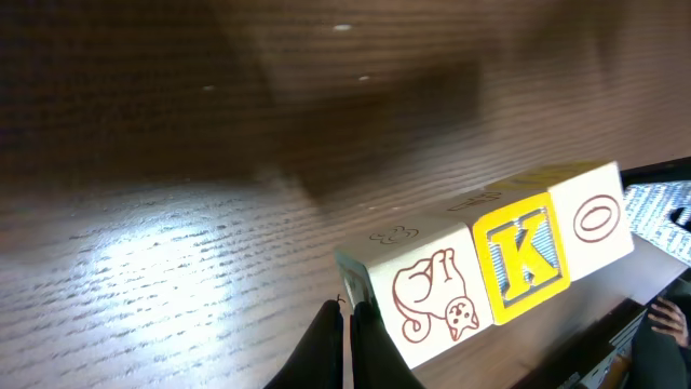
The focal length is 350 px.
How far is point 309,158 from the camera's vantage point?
0.384 ft

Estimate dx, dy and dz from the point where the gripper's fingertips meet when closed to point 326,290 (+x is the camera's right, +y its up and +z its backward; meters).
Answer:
(-0.008, -0.005, -0.050)

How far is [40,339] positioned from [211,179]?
0.06 metres

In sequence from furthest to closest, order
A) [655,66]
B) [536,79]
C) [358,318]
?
[655,66], [536,79], [358,318]

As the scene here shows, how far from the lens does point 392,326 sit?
0.09 m

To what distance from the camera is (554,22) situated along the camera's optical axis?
0.16 meters

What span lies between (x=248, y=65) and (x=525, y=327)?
302 millimetres

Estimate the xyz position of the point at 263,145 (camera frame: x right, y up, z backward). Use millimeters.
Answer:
(-25, 15, -107)

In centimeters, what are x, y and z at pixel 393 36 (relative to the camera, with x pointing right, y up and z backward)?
(1.5, 5.3, -11.6)

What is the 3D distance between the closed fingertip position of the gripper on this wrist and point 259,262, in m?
0.04

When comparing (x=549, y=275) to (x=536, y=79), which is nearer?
(x=549, y=275)

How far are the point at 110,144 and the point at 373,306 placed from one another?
2.98 inches

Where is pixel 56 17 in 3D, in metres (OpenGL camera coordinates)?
(-0.060, 0.037, -0.071)

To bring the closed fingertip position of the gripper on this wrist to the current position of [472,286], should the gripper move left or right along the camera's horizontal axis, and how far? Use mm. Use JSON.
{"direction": "right", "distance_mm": 34}

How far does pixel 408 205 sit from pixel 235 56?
0.09 meters

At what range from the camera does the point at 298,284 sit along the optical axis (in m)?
0.14

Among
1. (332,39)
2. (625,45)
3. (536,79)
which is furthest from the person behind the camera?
(625,45)

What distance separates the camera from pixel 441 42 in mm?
128

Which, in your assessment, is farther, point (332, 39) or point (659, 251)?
point (659, 251)

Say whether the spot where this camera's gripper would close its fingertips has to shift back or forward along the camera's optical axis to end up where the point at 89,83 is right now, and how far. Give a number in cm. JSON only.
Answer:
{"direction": "back", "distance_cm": 1.7}

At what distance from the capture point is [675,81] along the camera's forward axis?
26.2 cm

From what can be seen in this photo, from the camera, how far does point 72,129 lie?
80 millimetres

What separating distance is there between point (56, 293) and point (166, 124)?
0.173ft

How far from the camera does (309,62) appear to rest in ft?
0.34

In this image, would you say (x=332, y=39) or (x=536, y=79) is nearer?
(x=332, y=39)

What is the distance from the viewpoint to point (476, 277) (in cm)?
9.2

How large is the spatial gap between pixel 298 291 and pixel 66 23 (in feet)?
0.34
